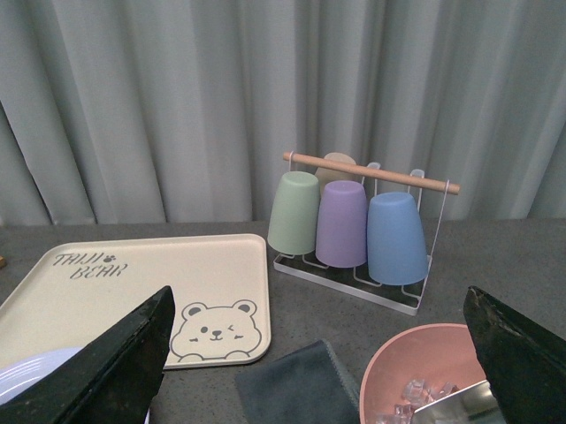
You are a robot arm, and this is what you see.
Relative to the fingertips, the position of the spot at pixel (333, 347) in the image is lower.
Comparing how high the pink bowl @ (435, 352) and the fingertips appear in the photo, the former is lower.
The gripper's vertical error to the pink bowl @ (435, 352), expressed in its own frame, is 22.8 centimeters down.
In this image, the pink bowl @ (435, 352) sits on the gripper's right.
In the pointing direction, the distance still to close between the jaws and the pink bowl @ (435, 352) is 16.2 centimeters.
